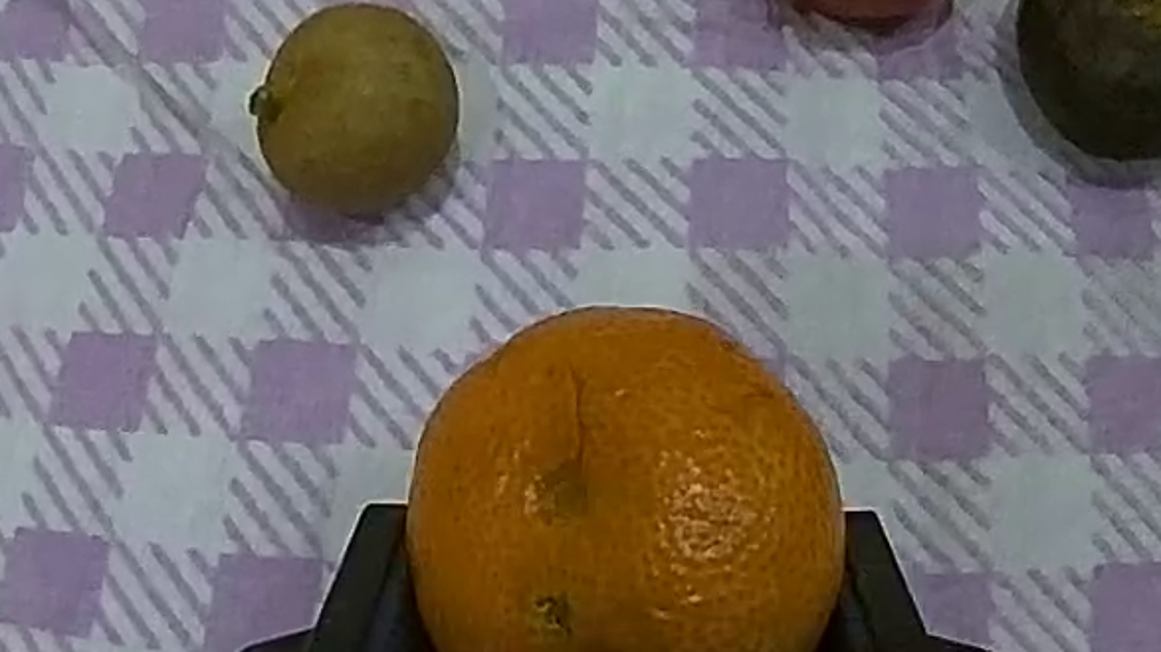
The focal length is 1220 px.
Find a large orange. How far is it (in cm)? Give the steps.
Position in the image: (625, 504)
Edge pixels: (409, 535), (843, 535)
Size in the image = 843 - 409 = 434 px
Physical size ≈ 3.8 cm
Depth = focal length * physical size / size in the image = 1220 * 3.8 / 434 = 10.7 cm
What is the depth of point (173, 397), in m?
0.141
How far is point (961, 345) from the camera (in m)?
0.147
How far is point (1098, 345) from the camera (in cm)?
14.7
